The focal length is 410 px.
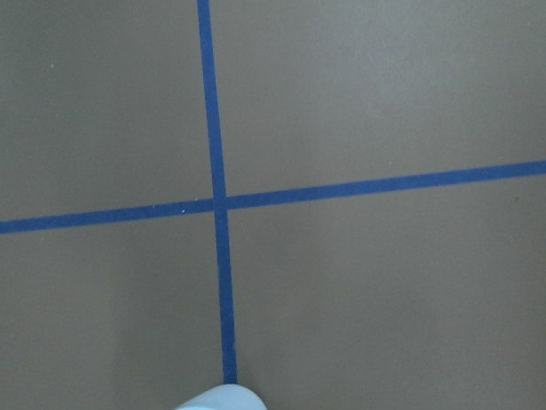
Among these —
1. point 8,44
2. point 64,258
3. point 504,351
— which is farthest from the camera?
point 8,44

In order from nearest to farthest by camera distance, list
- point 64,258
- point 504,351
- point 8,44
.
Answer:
point 504,351 < point 64,258 < point 8,44

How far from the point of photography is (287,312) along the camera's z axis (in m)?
0.297

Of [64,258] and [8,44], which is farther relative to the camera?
[8,44]

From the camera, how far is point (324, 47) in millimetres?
324

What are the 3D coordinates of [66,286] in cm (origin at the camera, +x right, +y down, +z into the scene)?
(-15.6, 6.2, 31.2)

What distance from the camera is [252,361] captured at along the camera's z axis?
0.294 meters

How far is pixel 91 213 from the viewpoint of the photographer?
1.047ft

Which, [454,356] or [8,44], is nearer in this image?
[454,356]

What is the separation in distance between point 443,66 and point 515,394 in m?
0.241

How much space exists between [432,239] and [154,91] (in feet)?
0.796

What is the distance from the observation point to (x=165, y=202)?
12.44 inches

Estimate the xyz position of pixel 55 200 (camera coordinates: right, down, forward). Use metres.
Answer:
(-0.170, -0.003, 0.323)

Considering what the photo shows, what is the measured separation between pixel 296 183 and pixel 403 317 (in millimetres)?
123

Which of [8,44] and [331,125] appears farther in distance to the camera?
[8,44]

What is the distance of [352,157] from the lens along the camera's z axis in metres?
0.310

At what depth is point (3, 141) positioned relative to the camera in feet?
1.095

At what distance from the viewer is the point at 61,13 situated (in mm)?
346

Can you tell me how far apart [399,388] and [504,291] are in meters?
0.101

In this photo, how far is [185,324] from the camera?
30.1 centimetres

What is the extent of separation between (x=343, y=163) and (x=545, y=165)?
14.7 cm

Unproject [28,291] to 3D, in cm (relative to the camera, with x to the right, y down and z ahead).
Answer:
(-18.5, 6.6, 31.3)

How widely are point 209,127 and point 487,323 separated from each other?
249mm
